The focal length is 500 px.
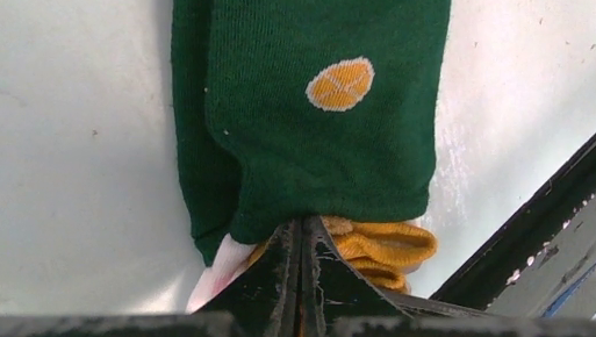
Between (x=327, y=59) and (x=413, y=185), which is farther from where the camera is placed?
(x=413, y=185)

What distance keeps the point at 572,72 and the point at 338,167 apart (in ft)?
0.511

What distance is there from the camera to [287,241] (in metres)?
0.119

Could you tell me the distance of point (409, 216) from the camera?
0.520 feet

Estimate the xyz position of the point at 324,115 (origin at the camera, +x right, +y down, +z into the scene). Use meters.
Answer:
(0.007, -0.014, 0.130)

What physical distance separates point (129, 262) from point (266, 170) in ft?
0.143

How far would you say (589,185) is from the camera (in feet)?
0.949

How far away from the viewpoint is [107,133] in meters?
0.116

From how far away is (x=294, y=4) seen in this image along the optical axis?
0.115 meters

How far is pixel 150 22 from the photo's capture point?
0.113 metres

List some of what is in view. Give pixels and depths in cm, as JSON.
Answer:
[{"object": "green sock", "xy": [324, 1], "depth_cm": 11.8}]

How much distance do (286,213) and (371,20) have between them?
5.5cm

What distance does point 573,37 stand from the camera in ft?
0.722

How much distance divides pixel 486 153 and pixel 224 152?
0.421 ft

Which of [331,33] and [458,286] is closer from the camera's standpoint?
[331,33]

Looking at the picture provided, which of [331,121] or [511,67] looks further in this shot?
[511,67]

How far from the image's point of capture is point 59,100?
4.26 inches

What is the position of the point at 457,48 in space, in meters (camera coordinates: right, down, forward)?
(0.057, -0.043, 0.177)
